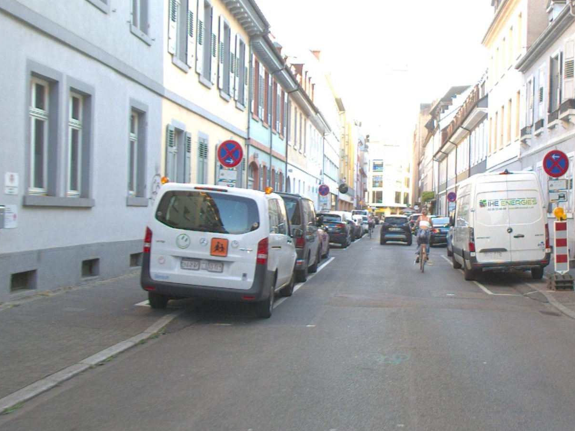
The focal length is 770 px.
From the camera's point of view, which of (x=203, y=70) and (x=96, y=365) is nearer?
(x=96, y=365)

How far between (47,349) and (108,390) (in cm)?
199

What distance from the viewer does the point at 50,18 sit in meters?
12.8

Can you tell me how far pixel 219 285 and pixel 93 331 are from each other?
5.90 ft

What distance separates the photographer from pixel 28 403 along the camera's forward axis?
6.68 m

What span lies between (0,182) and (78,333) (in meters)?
2.62

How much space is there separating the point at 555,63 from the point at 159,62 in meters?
16.3

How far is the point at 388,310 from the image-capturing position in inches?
521

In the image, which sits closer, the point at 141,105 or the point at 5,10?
the point at 5,10

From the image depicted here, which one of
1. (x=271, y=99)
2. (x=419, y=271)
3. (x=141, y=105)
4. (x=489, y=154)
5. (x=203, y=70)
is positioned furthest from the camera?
(x=489, y=154)

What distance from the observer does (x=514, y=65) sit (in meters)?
37.2

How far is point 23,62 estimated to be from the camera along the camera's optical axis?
11.9 m

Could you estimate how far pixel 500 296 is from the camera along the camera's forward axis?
16216mm

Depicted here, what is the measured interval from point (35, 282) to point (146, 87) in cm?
632

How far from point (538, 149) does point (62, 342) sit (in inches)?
983

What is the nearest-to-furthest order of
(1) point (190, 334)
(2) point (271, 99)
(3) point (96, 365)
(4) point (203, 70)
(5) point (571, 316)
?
(3) point (96, 365) → (1) point (190, 334) → (5) point (571, 316) → (4) point (203, 70) → (2) point (271, 99)

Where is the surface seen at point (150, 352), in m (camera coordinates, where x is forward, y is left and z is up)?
(9.14, 1.58, -1.51)

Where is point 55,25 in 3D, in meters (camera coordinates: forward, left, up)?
(13.01, 3.76, 2.96)

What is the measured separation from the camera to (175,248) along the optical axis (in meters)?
11.2

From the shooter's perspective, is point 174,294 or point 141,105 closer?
point 174,294

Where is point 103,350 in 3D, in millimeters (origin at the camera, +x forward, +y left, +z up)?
(8994, 2069, -1459)

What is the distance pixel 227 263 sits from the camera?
36.7ft

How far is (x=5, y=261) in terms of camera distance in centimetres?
1146
